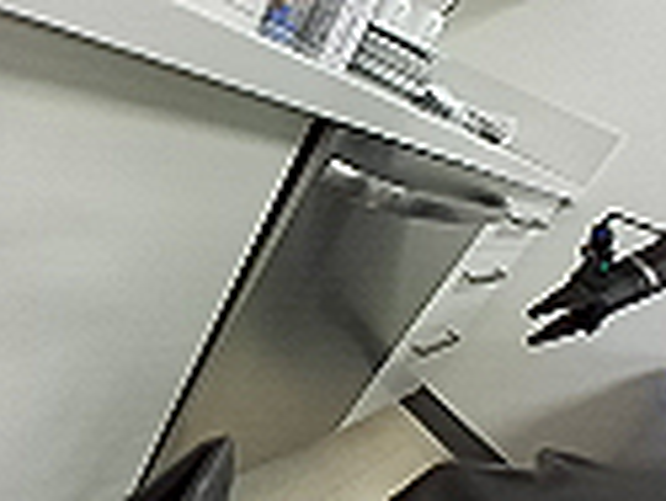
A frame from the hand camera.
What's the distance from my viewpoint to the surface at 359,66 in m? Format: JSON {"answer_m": 1.13}
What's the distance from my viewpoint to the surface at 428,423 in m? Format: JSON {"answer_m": 1.63}
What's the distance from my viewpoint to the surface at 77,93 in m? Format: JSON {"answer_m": 0.30}
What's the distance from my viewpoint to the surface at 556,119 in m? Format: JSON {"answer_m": 1.38}
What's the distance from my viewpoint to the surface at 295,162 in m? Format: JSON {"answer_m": 0.50}
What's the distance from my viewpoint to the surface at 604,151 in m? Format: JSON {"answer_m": 1.32}
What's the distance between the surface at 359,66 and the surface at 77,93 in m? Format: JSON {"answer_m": 0.91}
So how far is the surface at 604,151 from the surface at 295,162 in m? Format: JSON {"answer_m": 1.12}
